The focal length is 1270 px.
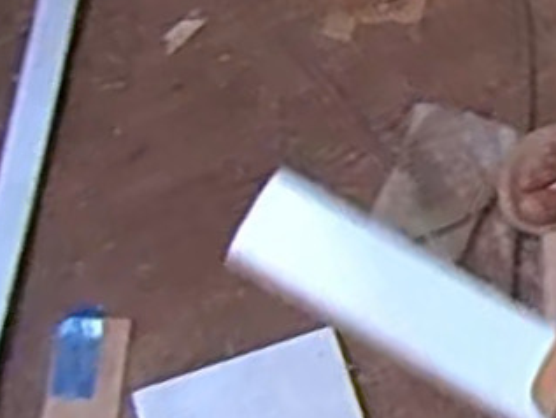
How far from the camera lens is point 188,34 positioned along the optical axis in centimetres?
137.3

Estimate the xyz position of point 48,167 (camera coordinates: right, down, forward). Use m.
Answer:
(-0.239, -0.043, 1.329)

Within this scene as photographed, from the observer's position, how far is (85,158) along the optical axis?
4.349 feet

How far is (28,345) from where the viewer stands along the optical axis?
4.153ft

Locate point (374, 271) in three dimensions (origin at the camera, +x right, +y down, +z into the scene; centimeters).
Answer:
(3.2, 2.1, 42.4)

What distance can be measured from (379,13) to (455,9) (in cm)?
8.1

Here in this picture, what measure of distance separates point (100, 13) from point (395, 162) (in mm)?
370

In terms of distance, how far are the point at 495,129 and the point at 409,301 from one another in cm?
87.9

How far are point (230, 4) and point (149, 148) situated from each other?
19.0 centimetres

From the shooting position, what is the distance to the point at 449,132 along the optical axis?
128.1 centimetres

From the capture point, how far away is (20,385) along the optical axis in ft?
4.12

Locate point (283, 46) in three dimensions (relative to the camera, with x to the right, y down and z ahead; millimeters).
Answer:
(6, -174, 1359)

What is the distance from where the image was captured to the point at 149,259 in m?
1.29

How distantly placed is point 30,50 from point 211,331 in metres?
0.37

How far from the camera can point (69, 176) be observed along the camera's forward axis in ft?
4.33

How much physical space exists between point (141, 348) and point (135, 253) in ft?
0.33

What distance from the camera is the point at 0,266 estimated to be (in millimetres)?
1289

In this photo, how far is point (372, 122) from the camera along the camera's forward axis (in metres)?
1.31
